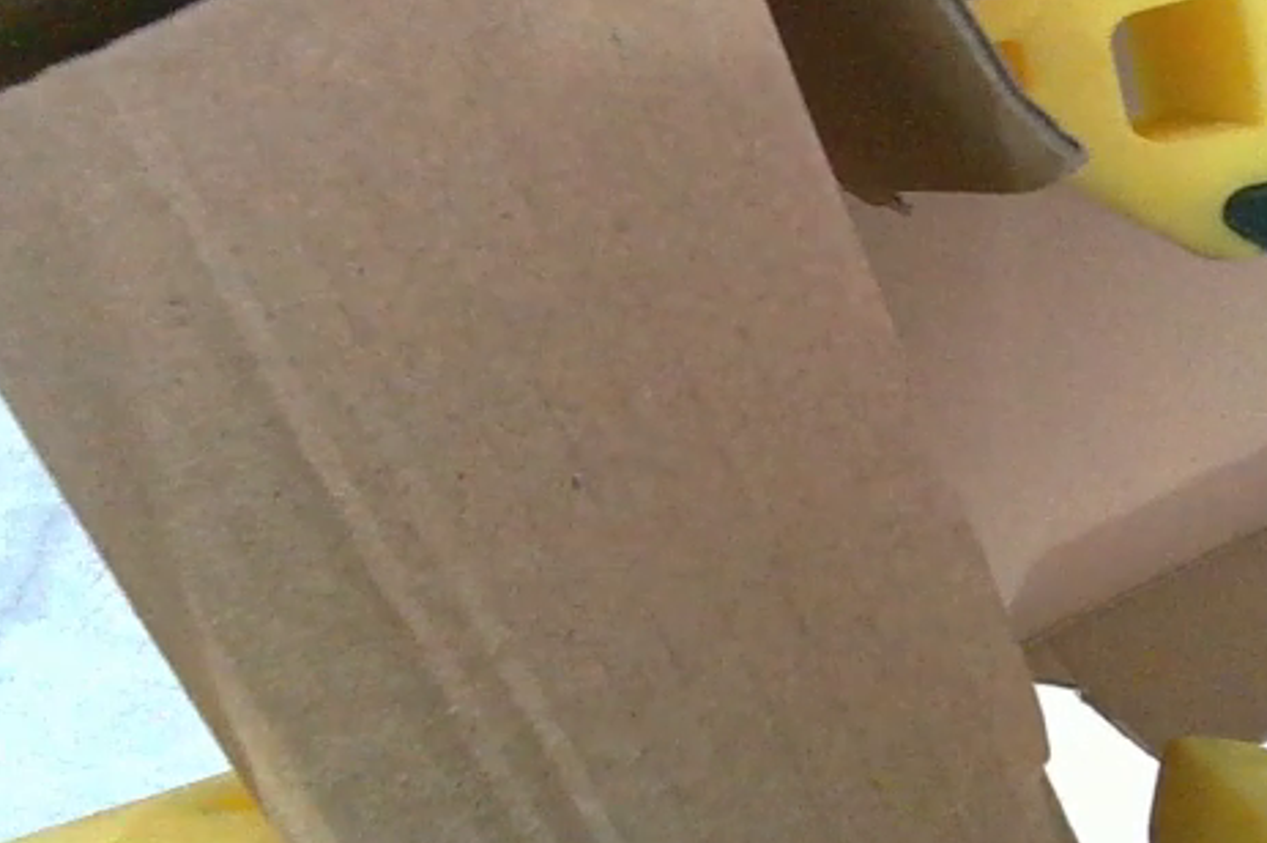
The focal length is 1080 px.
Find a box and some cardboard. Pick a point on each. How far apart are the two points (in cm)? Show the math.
Box: at (389, 236), depth ~ 6.0 cm
Cardboard: at (433, 327), depth ~ 6.1 cm
Gap across the image ~ 0.5 cm
Depth gap = 6.1 - 6.0 = 0.1 cm
Straight-line distance = sqrt(gap across the image**2 + depth gap**2) = sqrt(0.5**2 + 0.1**2) = 0.5 cm
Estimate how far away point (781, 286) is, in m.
0.06
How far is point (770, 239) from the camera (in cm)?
6.2
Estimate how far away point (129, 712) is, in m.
0.21
